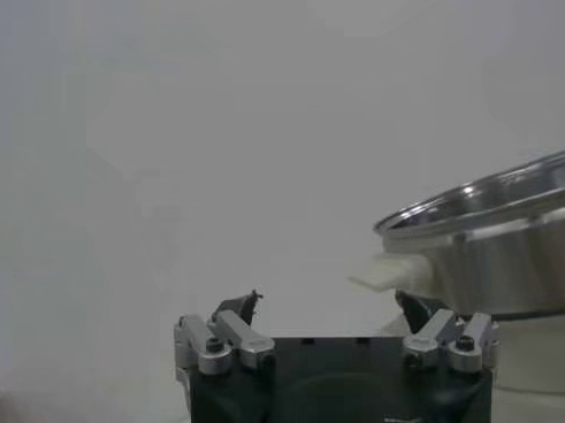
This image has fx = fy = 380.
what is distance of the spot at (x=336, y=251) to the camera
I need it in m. That's 0.627 m.
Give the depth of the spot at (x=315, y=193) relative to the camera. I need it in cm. It's roughly 62.1 cm from the lens.
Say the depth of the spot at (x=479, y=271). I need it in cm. Roughly 24.1 cm from the viewpoint.
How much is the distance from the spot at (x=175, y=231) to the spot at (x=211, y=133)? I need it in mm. Around 162 mm, point to point.
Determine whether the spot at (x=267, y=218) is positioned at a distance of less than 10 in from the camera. nope
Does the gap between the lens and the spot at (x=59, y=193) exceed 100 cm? nope
